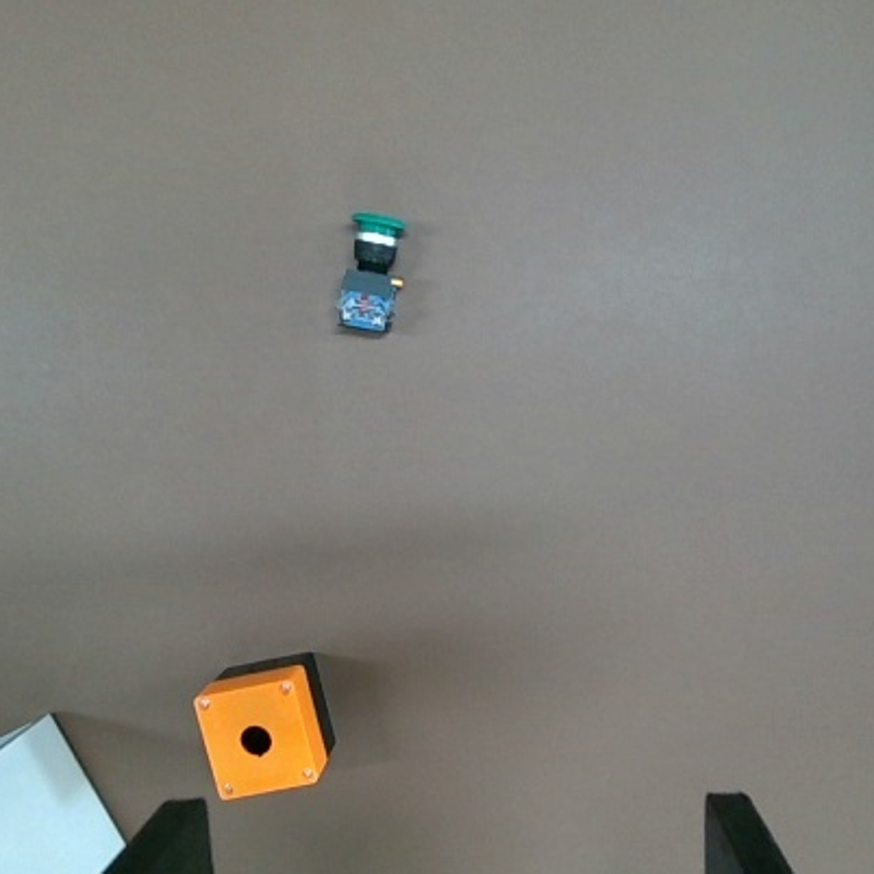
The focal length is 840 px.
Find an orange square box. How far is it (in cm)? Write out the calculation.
Location: (264, 716)
Endpoints: (205, 742), (327, 711)
Size in pixels = sqrt((327 - 205)^2 + (742 - 711)^2) = 126 px
Actual size ≈ 8.7 cm
Distance = focal length * actual size / size in pixels = 840 * 8.7 / 126 = 58.0 cm
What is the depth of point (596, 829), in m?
0.663
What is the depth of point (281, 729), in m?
0.585
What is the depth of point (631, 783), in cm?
65.7
